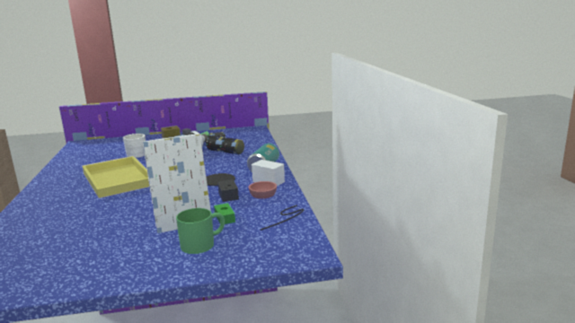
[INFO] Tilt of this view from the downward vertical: 71 deg
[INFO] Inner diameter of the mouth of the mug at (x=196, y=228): 71 mm
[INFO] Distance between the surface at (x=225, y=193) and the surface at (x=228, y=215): 134 mm
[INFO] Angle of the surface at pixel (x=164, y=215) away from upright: 12 deg
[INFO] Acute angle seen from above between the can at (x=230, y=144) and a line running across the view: 30 deg
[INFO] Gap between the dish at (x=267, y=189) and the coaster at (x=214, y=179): 97 mm
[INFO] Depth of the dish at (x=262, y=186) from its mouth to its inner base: 19 mm
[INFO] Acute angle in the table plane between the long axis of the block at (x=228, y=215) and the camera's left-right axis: 69 deg
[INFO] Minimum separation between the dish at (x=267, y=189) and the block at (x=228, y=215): 95 mm
